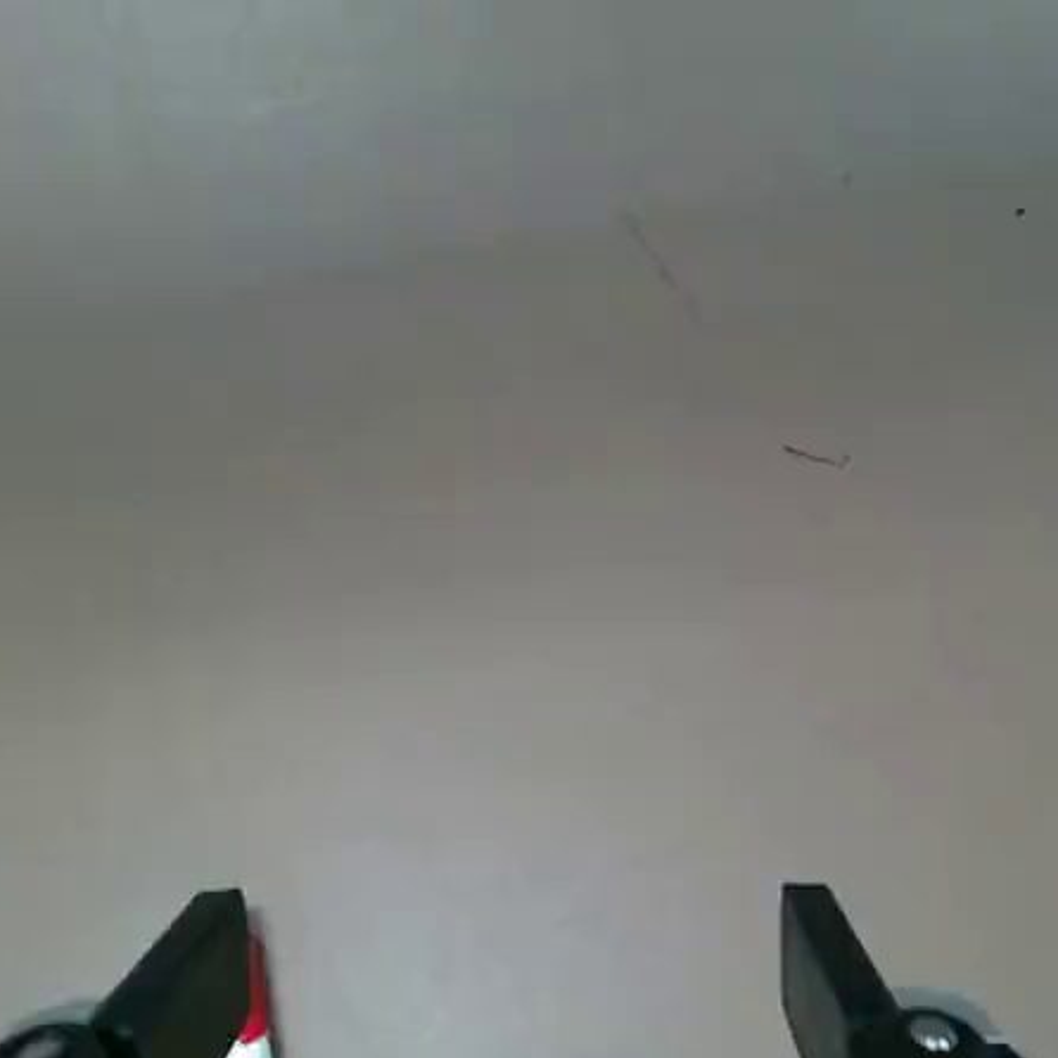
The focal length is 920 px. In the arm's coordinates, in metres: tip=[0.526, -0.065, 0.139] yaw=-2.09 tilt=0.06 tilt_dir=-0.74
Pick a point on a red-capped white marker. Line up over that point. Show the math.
Red-capped white marker: at (255, 1056)
Spot straight below the gripper: (541, 721)
Gap right in the image ≈ -0.093 m
Gap up in the image ≈ -0.105 m
Image right, in the arm's axes = (cos(yaw), sin(yaw)) = (cos(-2.09), sin(-2.09)) = (-0.496, -0.868)
Image up, in the arm's axes = (-sin(yaw), cos(yaw)) = (0.868, -0.496)
Move = gap right × image right + gap up × image up = -0.093 × (-0.496, -0.868) + (-0.105) × (0.868, -0.496) = (-0.045, 0.133) m
Target = tip + move = (0.526, -0.065) + (-0.045, 0.133) = (0.481, 0.068) m
Length of the move = √((-0.045)² + 0.133²) = 0.140 m
Lined up before the move (within 0.02 m)? 0.140 ≥ 0.02, so no
